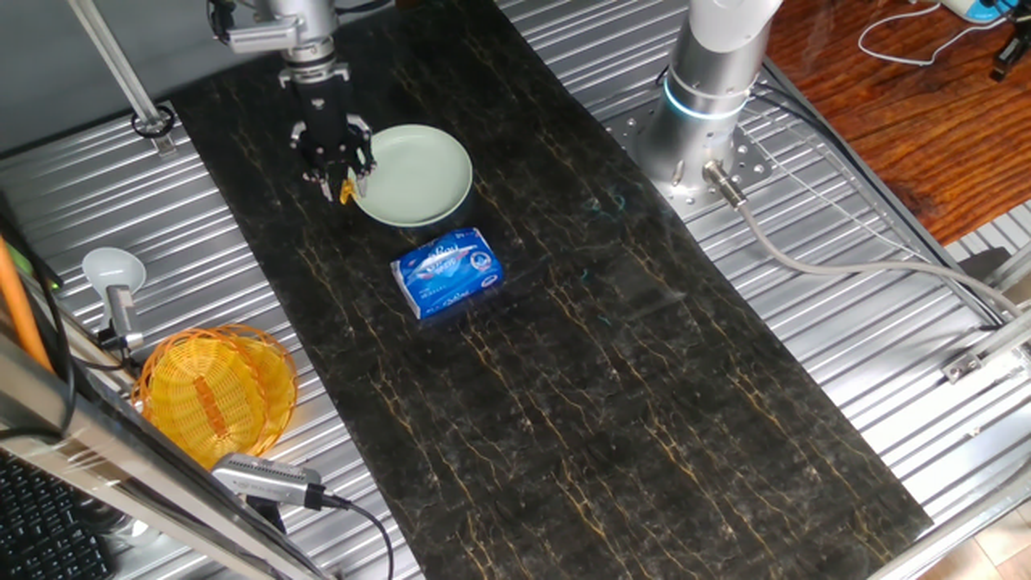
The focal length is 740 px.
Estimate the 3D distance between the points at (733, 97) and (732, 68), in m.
0.063
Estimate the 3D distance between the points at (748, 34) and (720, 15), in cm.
4.4
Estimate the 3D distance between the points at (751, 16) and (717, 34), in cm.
5.6
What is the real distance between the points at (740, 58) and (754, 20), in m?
0.079
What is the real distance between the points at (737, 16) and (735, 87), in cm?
13.5
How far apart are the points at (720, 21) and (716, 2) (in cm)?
2.7
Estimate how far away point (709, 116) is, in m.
1.077
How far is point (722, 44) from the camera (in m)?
0.959
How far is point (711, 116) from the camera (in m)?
1.077
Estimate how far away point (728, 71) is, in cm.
99.8
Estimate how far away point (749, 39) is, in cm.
94.6
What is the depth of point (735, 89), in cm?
103.2
